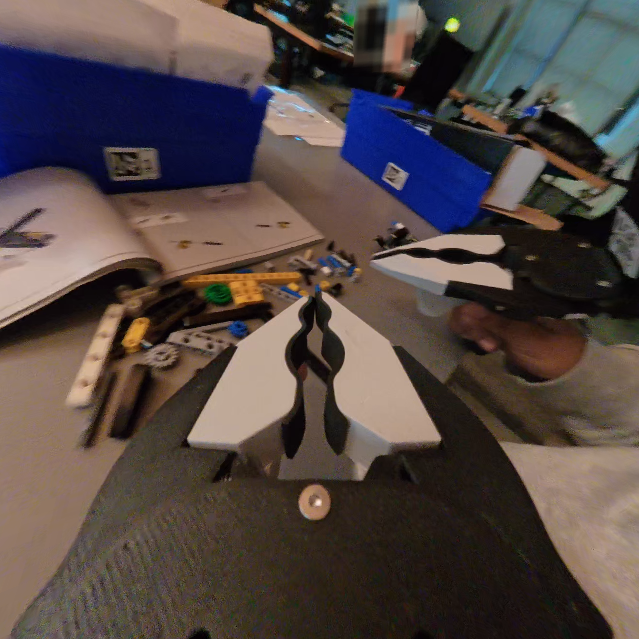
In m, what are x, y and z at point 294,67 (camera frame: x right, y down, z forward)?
(-0.397, -4.046, 4.297)

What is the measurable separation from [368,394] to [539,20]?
772.5 cm

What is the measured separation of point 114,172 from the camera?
24.3cm

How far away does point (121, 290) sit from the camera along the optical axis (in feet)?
0.626

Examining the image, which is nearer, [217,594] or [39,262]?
[217,594]

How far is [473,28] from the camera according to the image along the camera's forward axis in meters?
4.332

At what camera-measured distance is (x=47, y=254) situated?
0.168 m

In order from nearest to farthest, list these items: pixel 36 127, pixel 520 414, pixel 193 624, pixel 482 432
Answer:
1. pixel 193 624
2. pixel 482 432
3. pixel 36 127
4. pixel 520 414

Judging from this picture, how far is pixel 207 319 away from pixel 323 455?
4.91 inches

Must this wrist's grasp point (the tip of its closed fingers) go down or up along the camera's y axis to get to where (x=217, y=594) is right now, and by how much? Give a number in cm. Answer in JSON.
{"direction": "down", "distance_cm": 5.5}

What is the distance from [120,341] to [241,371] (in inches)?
5.37

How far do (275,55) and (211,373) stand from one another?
19.118 feet

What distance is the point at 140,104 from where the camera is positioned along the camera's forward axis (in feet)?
0.708

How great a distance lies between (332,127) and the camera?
0.631 meters

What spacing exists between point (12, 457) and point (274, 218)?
0.911ft

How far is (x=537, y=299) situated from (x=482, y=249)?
0.180ft

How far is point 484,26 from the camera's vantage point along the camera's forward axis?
13.916 ft

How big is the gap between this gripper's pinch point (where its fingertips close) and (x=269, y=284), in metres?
0.110

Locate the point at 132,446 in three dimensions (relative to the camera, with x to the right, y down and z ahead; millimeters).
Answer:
(-44, 30, 63)

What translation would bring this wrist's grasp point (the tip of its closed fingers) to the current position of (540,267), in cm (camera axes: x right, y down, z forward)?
(15.4, -2.2, 3.4)

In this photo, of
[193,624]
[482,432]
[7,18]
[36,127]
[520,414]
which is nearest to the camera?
[193,624]

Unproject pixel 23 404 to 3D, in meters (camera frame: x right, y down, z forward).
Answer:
(-0.154, 0.044, 0.139)

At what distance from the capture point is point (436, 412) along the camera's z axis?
72 mm

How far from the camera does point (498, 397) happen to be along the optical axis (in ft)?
1.041

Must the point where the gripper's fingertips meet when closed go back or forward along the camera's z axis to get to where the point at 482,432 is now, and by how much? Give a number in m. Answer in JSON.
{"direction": "back", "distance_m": 0.086}

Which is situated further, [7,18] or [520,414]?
[520,414]

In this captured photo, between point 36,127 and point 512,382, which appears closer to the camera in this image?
point 36,127
